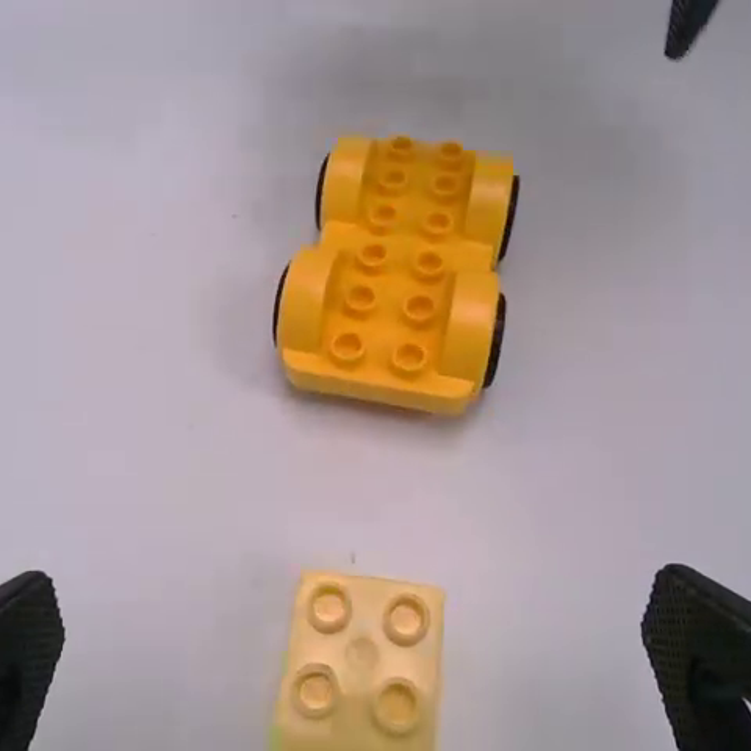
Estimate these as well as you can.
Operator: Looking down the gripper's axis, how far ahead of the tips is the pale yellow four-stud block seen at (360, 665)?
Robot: Approx. 15 mm
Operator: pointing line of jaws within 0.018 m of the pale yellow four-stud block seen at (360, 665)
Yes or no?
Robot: No
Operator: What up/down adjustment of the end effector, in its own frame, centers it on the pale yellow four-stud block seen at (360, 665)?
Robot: Down by 32 mm
